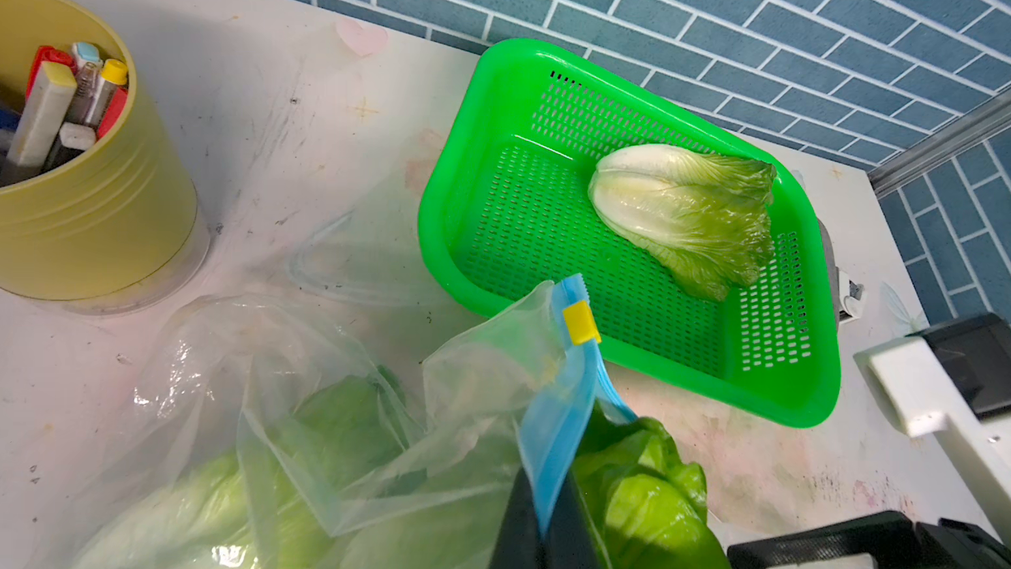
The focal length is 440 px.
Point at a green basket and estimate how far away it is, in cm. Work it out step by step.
Location: (514, 228)
Opposite edges: (444, 150), (833, 311)
Apparent size = √((833 − 444)² + (311 − 150)²) = 421 px
True size ≈ 37.4 cm
Distance = focal length × true size ÷ apparent size = 440 × 37.4 ÷ 421 = 39.1 cm
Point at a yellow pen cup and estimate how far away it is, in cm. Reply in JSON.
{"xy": [92, 236], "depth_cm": 22.3}
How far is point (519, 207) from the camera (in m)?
0.443
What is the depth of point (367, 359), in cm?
33.2
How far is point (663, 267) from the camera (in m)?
0.482
